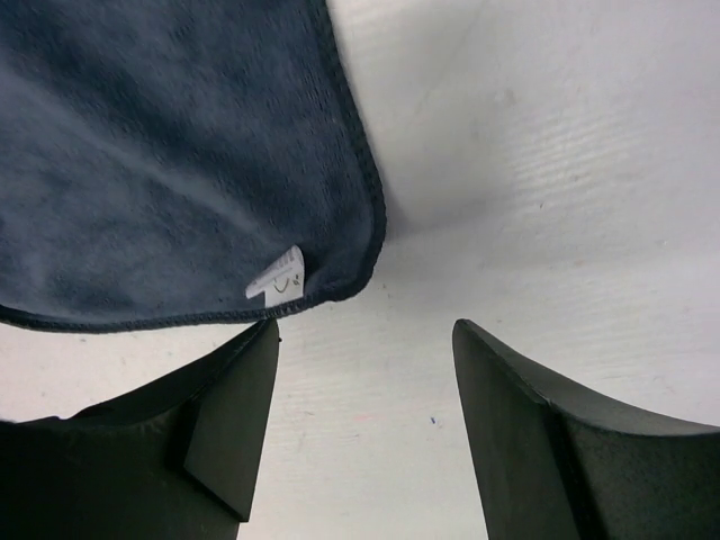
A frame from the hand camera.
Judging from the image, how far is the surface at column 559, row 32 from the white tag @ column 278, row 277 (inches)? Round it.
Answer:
5
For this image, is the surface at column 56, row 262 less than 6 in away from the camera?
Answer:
Nope
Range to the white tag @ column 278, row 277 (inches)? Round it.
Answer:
7
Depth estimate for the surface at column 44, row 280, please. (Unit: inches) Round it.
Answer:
8
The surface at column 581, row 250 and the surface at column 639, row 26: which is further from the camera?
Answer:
surface at column 581, row 250
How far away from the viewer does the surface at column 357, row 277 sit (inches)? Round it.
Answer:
6
